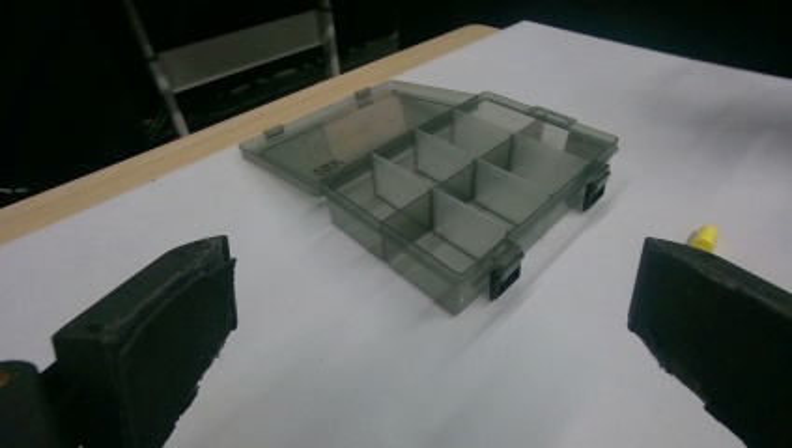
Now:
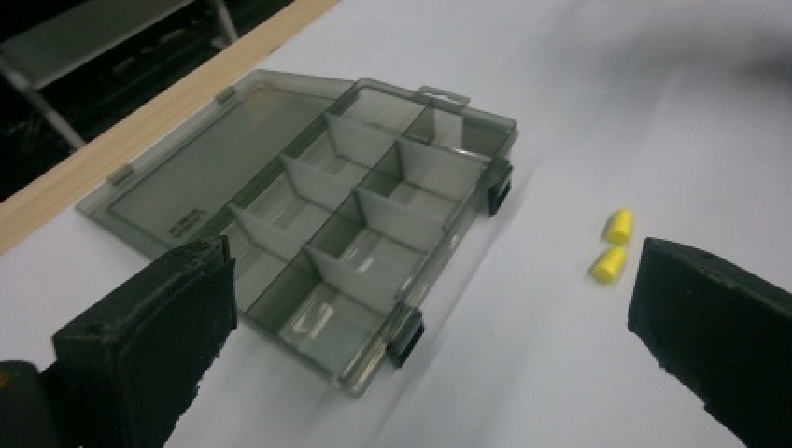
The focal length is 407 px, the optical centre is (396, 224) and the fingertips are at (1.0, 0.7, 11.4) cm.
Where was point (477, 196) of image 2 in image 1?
[577, 186]
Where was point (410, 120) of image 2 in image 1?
[522, 126]
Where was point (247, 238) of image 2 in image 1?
[373, 189]
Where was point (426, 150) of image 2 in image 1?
[538, 145]
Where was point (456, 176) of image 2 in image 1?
[560, 171]
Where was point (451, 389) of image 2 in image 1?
[537, 326]
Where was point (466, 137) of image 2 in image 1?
[569, 147]
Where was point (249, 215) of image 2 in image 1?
[388, 162]
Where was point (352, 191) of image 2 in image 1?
[473, 161]
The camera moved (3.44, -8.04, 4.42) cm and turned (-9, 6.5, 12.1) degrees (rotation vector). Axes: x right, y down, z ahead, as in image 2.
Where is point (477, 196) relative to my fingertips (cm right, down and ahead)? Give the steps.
Match in image 1: (577, 186)
Lens distortion: small
With the camera's turn undone = (577, 186) rotated by (9, -6.5, -12.1) degrees = (511, 91)
Disparity in y = 91 − 196 = -105 px
Pixels from centre = 91 − 224 = -133 px
Depth = (focal length × move down − pixels from centre × move ahead) / disparity = (407 × (-8.04) − (-133) × 4.42) / (-105) = (-3272.28 − (-587.86)) / (-105) = -2684.42 / (-105) = 25.6 cm
Right of the camera = (x − centre x) × depth / focal length = (477 − 396) × 25.6 / 407 = 5.1 cm
Down from the camera = (y − centre y) × depth / focal length = (196 − 224) × 25.6 / 407 = -1.8 cm
From the fingertips = (right, down, depth) − fingertips = (5.1, -1.8, 25.6) − (1.0, 0.7, 11.4) = (4.1, -2.5, 14.2) cm
If I closed now, would that point be between the fingertips? no
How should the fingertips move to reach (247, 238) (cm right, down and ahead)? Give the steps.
Match in image 1: (373, 189)
Lens distortion: small
With the camera's turn undone = (373, 189) rotated by (9, -6.5, -12.1) degrees = (311, 134)
Disparity in y = 134 − 238 = -104 px
Pixels from centre = 134 − 224 = -90 px
Depth = (focal length × move down − pixels from centre × move ahead) / disparity = (407 × (-8.04) − (-90) × 4.42) / (-104) = (-3272.28 − (-397.8)) / (-104) = -2874.48 / (-104) = 27.6 cm
Right of the camera = (x − centre x) × depth / focal length = (247 − 396) × 27.6 / 407 = -10.1 cm
Down from the camera = (y − centre y) × depth / focal length = (238 − 224) × 27.6 / 407 = 0.9 cm
From the fingertips = (right, down, depth) − fingertips = (-10.1, 0.9, 27.6) − (1.0, 0.7, 11.4) = (-11.1, 0.2, 16.2) cm
If I closed now, would that point be between the fingertips? no
